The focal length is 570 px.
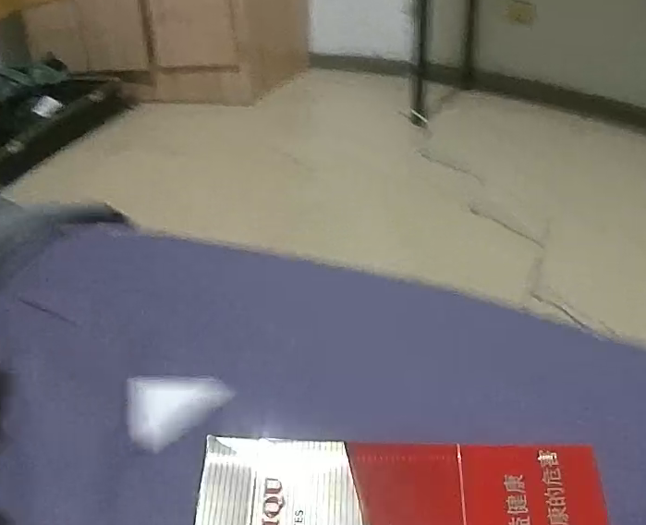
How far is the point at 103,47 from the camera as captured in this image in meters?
2.023

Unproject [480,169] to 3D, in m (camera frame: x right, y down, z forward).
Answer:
(0.389, -0.244, 1.409)

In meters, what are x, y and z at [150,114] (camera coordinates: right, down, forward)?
(-0.641, -0.563, 2.013)

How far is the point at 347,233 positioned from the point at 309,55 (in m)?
1.177

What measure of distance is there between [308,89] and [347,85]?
144 millimetres

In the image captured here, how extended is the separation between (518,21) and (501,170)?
68.9cm

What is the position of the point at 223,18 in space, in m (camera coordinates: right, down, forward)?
(-0.347, -0.821, 1.773)

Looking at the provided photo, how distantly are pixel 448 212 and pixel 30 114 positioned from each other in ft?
4.604

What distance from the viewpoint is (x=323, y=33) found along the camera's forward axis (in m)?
2.078

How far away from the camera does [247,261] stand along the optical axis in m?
0.259

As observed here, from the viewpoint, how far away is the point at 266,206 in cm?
133.9

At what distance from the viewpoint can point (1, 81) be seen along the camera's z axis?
5.715 feet

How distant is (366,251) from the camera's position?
114.0 cm

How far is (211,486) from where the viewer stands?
10.4cm

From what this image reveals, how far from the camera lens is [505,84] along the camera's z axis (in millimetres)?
1855

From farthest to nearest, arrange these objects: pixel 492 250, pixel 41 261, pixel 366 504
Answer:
1. pixel 492 250
2. pixel 41 261
3. pixel 366 504

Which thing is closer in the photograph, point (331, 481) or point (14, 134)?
point (331, 481)

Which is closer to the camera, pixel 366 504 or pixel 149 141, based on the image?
pixel 366 504

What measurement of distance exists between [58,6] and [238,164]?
1234 millimetres

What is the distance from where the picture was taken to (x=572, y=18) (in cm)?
161.0

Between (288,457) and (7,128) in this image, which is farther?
(7,128)

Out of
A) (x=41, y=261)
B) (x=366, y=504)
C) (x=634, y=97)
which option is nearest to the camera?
(x=366, y=504)

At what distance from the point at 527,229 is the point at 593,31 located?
0.922 m
